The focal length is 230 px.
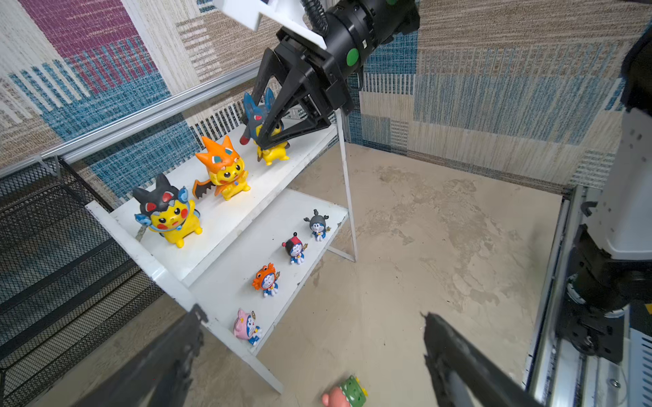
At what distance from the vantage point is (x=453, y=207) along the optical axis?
615 millimetres

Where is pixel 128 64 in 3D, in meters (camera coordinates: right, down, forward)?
(-0.372, -0.250, 0.462)

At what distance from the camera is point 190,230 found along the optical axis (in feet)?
0.766

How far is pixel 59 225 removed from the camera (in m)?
0.464

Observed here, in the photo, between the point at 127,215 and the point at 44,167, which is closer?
the point at 127,215

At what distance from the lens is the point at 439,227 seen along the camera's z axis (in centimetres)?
58.1

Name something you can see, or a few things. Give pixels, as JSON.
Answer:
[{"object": "blue-hooded toy", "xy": [272, 151]}]

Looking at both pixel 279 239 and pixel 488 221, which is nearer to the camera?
pixel 279 239

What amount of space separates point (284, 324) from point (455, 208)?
1.688 feet

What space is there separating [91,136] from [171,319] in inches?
16.40

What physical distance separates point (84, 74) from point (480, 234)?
884 millimetres

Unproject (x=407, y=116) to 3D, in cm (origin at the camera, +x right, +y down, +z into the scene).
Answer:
(32.9, -26.1, 79.2)

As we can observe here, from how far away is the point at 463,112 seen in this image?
2.183ft

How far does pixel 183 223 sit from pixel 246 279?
20.4 cm

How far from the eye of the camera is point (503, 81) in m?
0.565

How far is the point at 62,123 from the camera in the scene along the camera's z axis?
16.73 inches

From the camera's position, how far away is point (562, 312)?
40.0 cm

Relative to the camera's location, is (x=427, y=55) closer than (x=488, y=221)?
No
